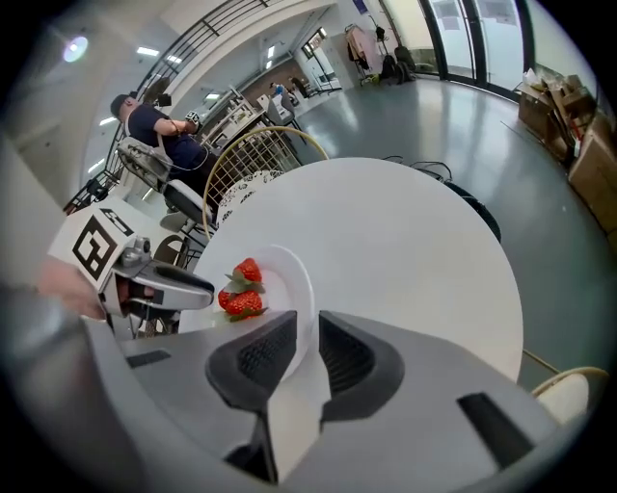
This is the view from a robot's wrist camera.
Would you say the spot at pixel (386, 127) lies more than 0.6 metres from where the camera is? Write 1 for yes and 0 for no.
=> 1
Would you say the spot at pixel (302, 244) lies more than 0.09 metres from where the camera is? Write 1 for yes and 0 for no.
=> 1
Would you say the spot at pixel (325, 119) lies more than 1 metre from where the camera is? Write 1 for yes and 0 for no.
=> 1
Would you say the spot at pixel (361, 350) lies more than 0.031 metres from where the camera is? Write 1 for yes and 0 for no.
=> 1
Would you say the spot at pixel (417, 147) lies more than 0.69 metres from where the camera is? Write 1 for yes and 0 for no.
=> 1
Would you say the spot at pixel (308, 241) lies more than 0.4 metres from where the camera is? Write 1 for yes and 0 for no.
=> 0
